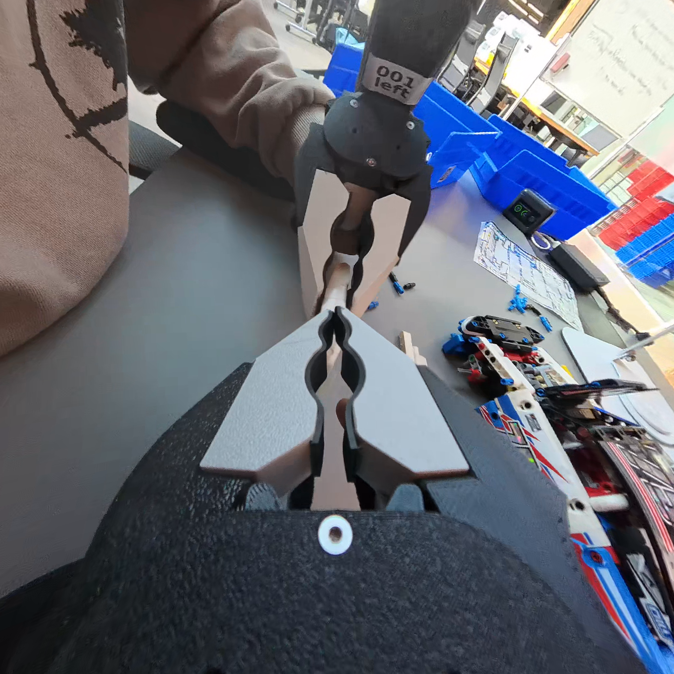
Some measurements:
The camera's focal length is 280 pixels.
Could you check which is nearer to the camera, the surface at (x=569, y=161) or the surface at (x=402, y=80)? surface at (x=402, y=80)
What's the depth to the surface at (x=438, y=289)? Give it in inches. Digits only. 13.2
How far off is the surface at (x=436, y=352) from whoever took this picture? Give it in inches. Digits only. 10.7
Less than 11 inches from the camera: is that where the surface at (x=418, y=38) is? Yes
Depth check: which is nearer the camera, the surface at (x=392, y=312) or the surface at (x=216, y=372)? surface at (x=216, y=372)
